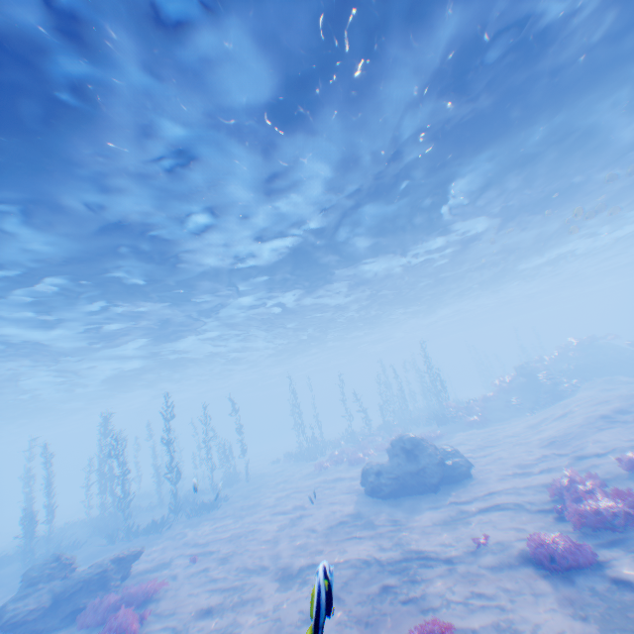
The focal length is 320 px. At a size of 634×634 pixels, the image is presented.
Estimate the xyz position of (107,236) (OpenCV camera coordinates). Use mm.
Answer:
(-8091, -3118, 12242)

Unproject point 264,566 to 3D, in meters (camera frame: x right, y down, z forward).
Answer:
(-1.79, 8.41, 10.70)

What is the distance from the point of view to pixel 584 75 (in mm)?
10586

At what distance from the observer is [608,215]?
19.0 metres

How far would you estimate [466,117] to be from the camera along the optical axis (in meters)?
11.0

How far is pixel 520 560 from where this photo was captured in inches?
297

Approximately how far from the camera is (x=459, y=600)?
6.75 metres

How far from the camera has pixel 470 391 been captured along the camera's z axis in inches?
2345

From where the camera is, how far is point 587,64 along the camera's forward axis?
10188mm

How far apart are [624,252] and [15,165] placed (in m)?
53.6

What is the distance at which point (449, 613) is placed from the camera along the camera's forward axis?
255 inches

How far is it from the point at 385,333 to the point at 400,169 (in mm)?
39536

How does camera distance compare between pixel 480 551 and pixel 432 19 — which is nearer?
pixel 432 19

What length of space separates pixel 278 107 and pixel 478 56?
5.84 metres

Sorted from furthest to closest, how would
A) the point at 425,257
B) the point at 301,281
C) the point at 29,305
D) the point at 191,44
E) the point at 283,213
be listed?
the point at 425,257, the point at 301,281, the point at 29,305, the point at 283,213, the point at 191,44

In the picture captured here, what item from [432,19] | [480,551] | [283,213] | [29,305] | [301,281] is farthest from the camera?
[301,281]

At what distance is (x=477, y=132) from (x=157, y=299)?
17799 millimetres

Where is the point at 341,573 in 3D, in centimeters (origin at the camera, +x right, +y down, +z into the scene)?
(69, 729, 902)

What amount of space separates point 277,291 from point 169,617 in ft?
54.9

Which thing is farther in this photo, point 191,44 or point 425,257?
point 425,257

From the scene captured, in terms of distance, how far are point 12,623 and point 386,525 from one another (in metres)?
12.1

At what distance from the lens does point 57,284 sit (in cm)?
1455

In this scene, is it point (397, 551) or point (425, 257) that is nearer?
point (397, 551)
